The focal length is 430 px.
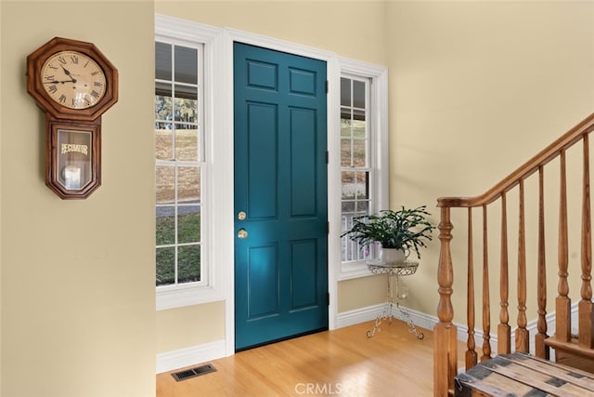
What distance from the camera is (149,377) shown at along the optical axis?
7.11 ft

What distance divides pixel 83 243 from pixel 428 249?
2.89 metres

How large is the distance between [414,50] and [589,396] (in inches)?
124

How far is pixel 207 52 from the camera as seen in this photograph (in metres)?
3.18

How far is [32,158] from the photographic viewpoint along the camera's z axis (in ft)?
6.19

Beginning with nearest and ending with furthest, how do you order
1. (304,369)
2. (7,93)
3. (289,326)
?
(7,93) < (304,369) < (289,326)

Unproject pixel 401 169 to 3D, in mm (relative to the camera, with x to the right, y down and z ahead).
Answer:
(1000, -276, 4102)

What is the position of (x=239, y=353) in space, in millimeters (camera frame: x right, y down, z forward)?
(-435, 1182, 3266)

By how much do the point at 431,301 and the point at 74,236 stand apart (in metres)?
3.00

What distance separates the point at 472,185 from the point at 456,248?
555 mm

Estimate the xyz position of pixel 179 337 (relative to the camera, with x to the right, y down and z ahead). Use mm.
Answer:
(-835, 990, 3047)

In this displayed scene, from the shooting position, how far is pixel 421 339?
11.6 feet

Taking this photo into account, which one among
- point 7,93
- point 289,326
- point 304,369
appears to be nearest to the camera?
point 7,93

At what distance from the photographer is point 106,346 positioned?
2.05 m

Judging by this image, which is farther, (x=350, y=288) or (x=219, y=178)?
(x=350, y=288)

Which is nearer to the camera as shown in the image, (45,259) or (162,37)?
(45,259)

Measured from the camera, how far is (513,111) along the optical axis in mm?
3211

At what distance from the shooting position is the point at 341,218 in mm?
3910

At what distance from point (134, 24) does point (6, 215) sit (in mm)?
1074

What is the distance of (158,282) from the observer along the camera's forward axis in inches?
120

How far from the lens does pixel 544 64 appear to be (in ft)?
9.95

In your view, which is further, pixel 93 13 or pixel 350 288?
pixel 350 288

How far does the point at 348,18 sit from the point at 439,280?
266 centimetres
